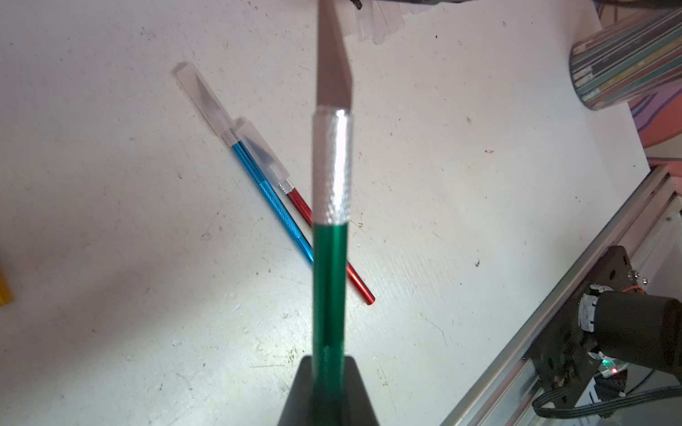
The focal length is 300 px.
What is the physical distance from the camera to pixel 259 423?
0.583ft

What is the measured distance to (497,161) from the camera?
296 mm

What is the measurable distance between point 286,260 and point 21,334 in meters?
0.129

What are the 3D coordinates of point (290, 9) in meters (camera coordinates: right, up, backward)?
(-0.035, 0.133, -0.206)

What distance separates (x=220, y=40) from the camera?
0.599 feet

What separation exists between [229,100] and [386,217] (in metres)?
0.134

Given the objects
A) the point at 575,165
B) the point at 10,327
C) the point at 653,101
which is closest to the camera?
the point at 10,327

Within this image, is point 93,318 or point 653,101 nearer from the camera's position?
point 93,318

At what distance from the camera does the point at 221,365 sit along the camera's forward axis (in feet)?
0.558

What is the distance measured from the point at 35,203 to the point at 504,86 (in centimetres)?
37.3

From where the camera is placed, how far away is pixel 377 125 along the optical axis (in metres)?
0.234

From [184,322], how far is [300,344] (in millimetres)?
71

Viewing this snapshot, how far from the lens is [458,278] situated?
10.29 inches

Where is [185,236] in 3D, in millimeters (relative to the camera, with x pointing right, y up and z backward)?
(-88, -12, -166)

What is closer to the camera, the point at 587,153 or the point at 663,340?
the point at 663,340

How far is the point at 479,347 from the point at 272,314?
0.605 ft

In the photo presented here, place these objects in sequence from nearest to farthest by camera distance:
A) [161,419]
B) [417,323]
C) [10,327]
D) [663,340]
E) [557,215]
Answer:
[10,327] → [161,419] → [417,323] → [663,340] → [557,215]

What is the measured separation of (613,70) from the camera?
0.342 meters

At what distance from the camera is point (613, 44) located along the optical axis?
0.338 metres

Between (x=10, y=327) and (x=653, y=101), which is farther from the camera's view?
(x=653, y=101)

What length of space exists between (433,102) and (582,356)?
269 millimetres

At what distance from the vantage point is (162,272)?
0.523 ft

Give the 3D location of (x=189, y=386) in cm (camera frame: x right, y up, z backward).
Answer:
(-8.2, -8.8, -16.2)
